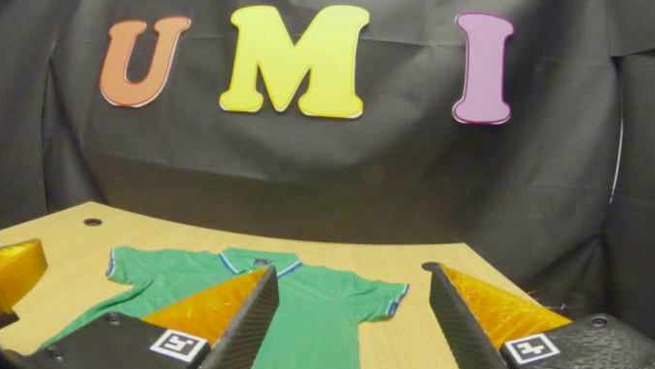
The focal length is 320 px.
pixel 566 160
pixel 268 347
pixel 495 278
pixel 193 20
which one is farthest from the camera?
pixel 193 20

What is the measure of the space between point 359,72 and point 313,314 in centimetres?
56.1

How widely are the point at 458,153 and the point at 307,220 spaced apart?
39.3 cm

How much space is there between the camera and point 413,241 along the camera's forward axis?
757 millimetres

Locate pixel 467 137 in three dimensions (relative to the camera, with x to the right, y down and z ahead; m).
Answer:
(0.314, -0.114, 0.645)

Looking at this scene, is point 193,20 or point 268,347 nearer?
point 268,347

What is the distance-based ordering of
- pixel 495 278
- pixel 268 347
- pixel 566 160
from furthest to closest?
pixel 566 160 → pixel 495 278 → pixel 268 347

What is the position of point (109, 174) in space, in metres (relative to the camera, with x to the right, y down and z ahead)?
(-0.628, -0.001, 0.738)

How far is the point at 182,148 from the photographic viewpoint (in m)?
0.710

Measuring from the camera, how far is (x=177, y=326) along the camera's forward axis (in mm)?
95

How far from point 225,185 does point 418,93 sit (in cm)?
51.1

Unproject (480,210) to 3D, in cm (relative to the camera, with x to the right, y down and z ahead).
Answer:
(37.3, 8.4, 70.3)

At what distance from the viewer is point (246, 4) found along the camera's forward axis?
25.94 inches

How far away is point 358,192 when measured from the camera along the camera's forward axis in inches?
28.05

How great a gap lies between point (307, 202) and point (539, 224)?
58.6 cm

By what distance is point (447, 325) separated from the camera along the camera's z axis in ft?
0.396

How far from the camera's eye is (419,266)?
2.082 feet

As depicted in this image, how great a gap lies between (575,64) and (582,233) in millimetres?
518

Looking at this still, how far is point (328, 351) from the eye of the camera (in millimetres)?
375

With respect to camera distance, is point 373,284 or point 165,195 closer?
point 373,284

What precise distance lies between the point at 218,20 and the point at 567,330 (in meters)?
0.884

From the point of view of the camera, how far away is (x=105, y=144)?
28.24 inches

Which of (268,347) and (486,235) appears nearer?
(268,347)
